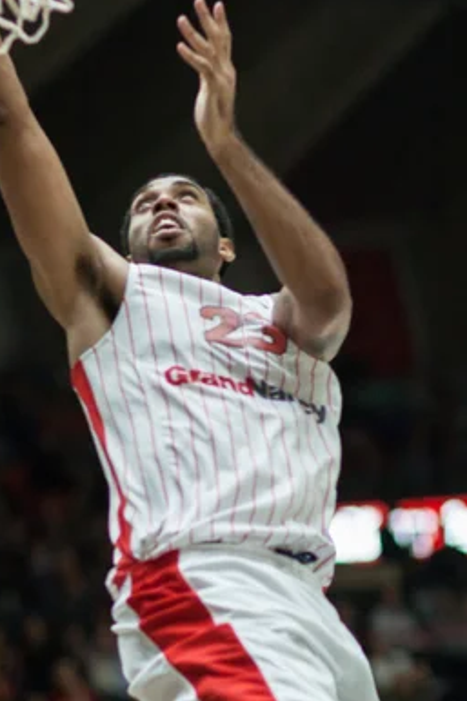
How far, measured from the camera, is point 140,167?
735 inches

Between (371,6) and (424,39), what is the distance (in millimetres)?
1198

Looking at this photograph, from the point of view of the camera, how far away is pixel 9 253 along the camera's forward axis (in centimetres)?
1902

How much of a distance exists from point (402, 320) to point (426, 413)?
2.66 meters

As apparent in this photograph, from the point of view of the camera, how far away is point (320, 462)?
4205 mm

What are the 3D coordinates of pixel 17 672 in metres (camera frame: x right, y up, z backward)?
(-1.26, -1.88, -11.62)

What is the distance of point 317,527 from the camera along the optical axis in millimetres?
4153

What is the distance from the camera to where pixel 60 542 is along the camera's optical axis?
14059mm

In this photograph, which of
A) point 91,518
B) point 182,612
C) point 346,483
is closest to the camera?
point 182,612

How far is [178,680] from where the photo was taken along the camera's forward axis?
4.01m

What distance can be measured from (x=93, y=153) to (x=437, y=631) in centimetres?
568

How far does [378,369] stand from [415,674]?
7.84 meters

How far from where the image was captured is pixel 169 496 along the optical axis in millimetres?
4065

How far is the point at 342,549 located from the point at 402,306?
4738 mm

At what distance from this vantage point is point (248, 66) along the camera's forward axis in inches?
724

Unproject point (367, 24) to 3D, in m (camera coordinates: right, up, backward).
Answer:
(1.24, 3.00, -18.23)

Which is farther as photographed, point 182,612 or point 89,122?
point 89,122

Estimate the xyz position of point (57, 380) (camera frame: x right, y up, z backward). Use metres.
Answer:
(-1.59, -0.27, -17.90)

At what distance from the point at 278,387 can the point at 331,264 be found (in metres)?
0.31

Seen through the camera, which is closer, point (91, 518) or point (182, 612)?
point (182, 612)

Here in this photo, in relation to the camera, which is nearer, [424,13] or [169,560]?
[169,560]

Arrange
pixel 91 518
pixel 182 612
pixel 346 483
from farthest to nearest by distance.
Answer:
pixel 346 483 > pixel 91 518 > pixel 182 612

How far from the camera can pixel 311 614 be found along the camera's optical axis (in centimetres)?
406
